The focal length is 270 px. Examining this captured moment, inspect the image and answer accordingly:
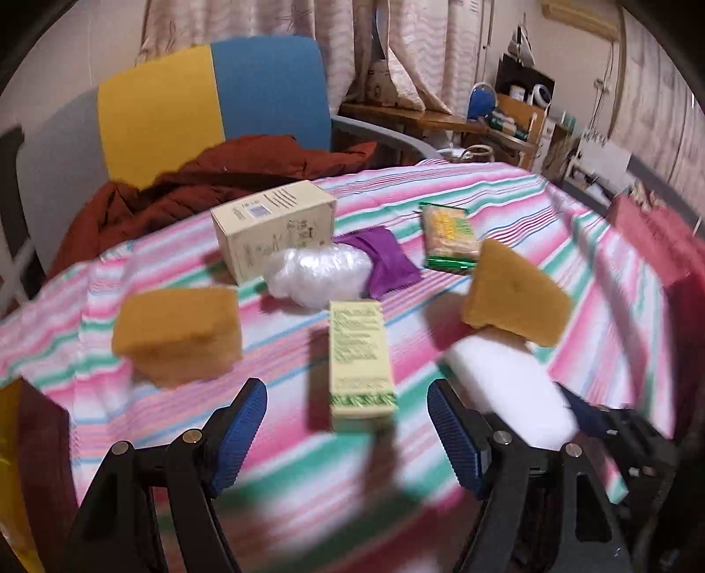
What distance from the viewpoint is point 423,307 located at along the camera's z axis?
0.199 metres

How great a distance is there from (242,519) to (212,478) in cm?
6.8

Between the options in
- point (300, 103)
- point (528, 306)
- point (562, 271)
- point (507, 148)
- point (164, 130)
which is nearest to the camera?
point (528, 306)

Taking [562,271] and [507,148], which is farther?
[507,148]

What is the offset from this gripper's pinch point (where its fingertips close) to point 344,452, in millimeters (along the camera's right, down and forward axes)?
(-1, 39, -4)

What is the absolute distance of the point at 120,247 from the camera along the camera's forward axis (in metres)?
0.263

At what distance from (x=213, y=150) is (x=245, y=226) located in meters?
0.351

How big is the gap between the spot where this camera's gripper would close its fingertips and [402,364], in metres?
0.050

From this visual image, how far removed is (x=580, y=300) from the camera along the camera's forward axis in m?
0.212

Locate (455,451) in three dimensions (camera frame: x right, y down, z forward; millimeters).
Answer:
(38, 49, 79)

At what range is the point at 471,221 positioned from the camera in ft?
0.965

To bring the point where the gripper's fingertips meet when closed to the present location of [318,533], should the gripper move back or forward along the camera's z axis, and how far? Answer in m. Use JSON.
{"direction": "back", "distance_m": 0.035}

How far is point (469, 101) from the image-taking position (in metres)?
1.198

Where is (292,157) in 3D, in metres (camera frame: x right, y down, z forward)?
(-0.097, -0.271, 0.424)

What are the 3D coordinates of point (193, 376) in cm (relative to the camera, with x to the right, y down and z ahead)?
(-9.1, 4.0, 13.9)

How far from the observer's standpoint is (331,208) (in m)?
0.214

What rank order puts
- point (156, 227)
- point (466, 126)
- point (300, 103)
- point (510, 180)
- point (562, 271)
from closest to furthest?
point (562, 271) → point (156, 227) → point (510, 180) → point (300, 103) → point (466, 126)

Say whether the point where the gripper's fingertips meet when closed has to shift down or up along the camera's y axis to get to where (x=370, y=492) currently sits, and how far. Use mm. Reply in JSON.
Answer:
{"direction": "down", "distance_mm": 56}

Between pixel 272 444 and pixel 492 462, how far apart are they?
0.107m

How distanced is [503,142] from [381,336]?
1732 mm

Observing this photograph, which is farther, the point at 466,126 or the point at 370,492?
the point at 466,126

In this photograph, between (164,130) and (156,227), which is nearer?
(156,227)

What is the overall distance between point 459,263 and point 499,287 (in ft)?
0.278

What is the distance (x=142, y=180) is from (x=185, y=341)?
30.49 inches

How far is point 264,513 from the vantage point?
0.329 ft

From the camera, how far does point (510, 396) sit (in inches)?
5.07

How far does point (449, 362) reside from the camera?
6.39 inches
